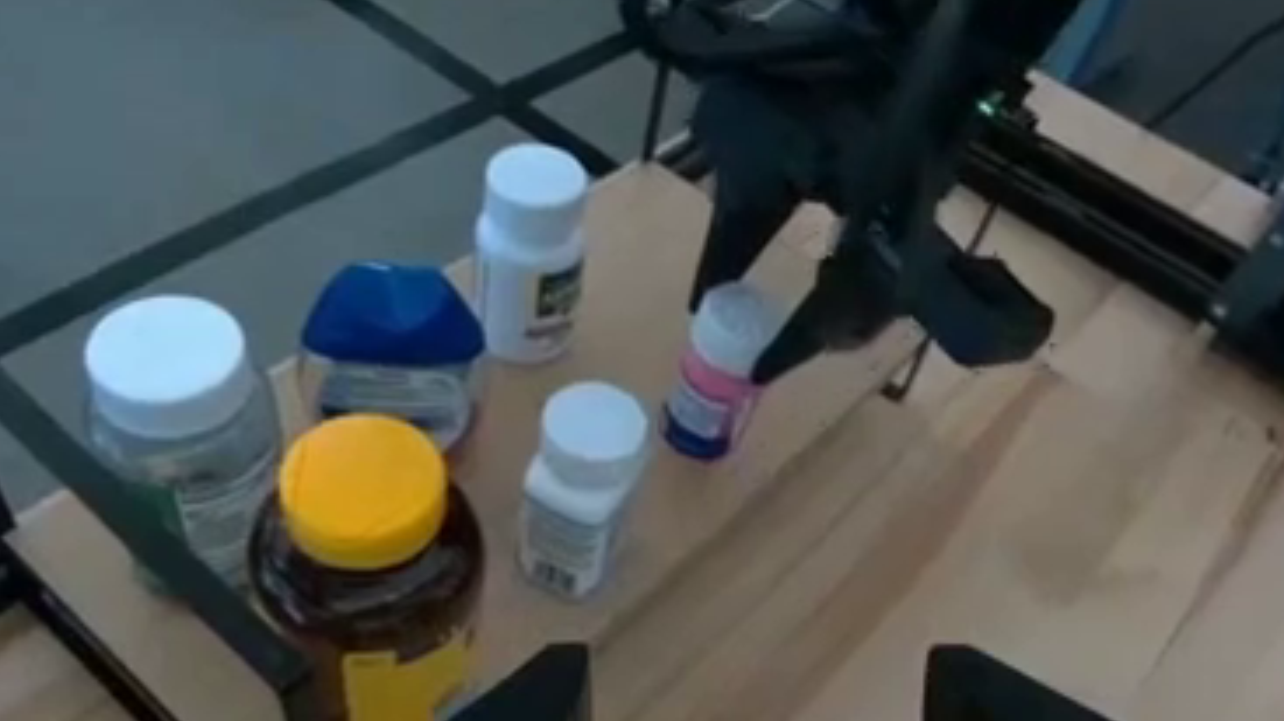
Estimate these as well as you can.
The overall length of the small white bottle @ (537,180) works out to 10.0 cm.
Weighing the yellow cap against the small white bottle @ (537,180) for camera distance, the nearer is the yellow cap.
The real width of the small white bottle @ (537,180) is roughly 4.7 cm.
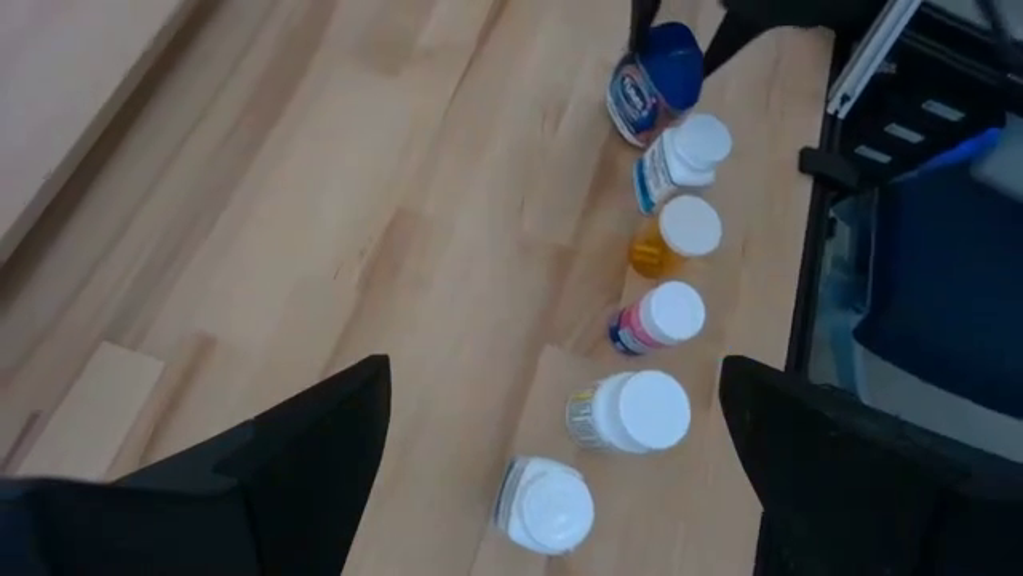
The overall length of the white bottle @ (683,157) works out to 8.5 cm.
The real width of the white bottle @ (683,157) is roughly 4.6 cm.
